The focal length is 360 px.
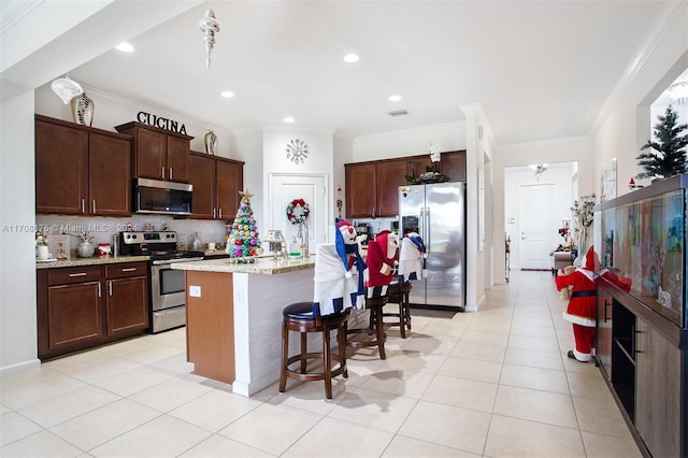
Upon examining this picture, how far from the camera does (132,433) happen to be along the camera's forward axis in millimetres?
2098

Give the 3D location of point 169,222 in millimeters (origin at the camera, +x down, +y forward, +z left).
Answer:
(-99, 5031, 2469)

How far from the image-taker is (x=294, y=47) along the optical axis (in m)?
3.29

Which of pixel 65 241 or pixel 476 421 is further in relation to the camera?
pixel 65 241

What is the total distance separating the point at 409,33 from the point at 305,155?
10.6 ft

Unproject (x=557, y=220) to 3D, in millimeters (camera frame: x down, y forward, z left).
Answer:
(-224, 9891, -5930)

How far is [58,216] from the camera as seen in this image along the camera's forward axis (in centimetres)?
385

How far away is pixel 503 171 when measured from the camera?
7.46 metres

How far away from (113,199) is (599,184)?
23.4ft

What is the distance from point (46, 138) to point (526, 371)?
16.1 ft

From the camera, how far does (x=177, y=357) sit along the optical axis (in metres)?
3.41

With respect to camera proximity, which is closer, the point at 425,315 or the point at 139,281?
the point at 139,281

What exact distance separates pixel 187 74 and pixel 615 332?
451cm

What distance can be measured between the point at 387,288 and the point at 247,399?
57.4 inches

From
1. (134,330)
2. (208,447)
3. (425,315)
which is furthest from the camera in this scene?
(425,315)

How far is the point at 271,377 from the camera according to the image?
278 cm

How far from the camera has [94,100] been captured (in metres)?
4.24

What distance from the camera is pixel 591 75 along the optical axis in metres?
4.01

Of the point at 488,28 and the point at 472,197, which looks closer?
the point at 488,28

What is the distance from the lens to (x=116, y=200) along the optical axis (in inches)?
161

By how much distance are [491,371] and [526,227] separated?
8488 millimetres

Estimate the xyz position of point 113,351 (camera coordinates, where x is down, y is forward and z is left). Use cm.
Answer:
(124, 361, 234)

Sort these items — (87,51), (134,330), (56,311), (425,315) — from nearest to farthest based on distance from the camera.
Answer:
(87,51), (56,311), (134,330), (425,315)
